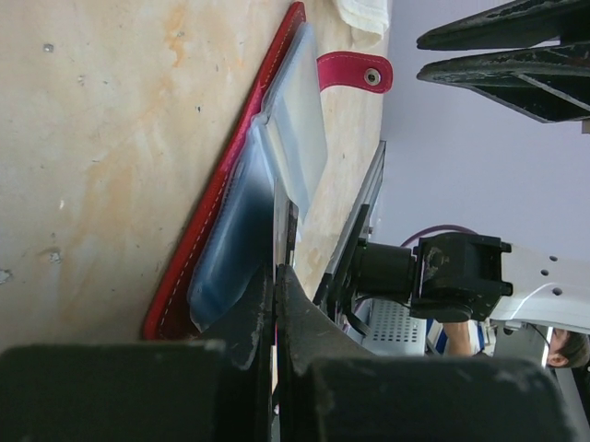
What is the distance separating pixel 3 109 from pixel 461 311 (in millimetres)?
398

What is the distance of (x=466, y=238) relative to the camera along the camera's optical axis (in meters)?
0.407

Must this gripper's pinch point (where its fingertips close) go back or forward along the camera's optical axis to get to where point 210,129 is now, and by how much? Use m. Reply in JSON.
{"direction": "back", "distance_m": 0.022}

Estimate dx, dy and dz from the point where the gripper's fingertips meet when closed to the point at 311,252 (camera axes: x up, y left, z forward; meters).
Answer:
(-0.004, -0.019, 0.141)

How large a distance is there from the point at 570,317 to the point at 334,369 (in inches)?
17.07

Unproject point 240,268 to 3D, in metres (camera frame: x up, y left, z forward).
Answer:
(-0.016, 0.019, 0.135)

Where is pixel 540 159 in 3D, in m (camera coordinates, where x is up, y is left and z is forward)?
(0.096, -0.385, 0.641)

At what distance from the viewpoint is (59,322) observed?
7.9cm

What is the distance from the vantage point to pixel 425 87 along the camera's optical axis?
63.7 cm

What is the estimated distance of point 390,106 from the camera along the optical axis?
26.42 inches

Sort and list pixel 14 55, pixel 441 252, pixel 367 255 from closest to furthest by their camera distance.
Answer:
pixel 14 55, pixel 441 252, pixel 367 255

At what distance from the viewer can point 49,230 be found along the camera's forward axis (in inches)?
2.89

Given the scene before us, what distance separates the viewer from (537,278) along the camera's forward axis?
1.243 feet

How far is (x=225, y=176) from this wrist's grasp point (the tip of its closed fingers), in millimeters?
41

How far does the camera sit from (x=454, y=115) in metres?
0.648

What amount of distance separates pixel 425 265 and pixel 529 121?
1.183ft

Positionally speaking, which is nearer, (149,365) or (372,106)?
(149,365)

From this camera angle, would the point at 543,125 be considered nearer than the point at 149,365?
No

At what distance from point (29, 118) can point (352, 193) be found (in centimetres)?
39.3

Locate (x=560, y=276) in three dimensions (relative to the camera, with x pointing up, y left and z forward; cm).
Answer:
(-5.2, -24.5, 37.8)

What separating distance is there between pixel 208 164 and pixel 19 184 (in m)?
0.066

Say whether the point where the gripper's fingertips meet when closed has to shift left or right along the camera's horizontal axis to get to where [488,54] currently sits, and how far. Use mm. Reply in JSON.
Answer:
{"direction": "right", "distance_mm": 85}

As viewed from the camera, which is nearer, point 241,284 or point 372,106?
point 241,284

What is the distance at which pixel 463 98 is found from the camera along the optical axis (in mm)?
630

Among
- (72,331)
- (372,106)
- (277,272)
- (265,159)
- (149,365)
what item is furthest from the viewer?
(372,106)

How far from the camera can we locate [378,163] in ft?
2.133

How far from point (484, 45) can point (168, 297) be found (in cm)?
17.3
